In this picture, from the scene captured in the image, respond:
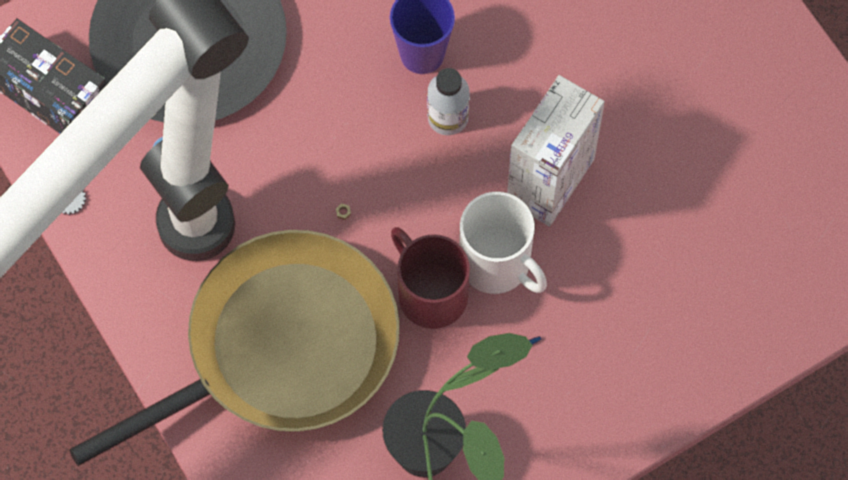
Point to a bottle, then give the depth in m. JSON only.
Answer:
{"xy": [448, 102], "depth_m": 2.777}

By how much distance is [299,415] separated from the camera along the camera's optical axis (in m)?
2.734

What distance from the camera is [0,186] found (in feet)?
12.115

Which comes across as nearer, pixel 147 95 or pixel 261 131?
pixel 147 95

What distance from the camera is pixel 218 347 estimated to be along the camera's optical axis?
2761 mm

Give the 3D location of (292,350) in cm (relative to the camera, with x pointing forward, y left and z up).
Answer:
(276.0, 15.1, -12.7)

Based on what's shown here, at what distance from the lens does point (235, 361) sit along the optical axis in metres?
2.756

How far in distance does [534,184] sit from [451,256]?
128 mm

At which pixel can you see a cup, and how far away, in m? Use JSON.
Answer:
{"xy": [422, 32], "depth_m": 2.891}

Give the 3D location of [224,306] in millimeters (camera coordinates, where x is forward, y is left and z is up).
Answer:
(2778, 231, -77)

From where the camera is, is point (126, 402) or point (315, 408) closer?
point (315, 408)

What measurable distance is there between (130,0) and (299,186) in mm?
316

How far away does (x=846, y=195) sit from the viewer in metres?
2.829

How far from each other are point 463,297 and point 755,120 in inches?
16.93

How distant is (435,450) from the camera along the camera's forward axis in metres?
2.638

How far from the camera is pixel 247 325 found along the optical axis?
2.770 m

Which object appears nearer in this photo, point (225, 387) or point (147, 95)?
point (147, 95)

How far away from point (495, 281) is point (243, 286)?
294 millimetres

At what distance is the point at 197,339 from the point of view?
2734mm
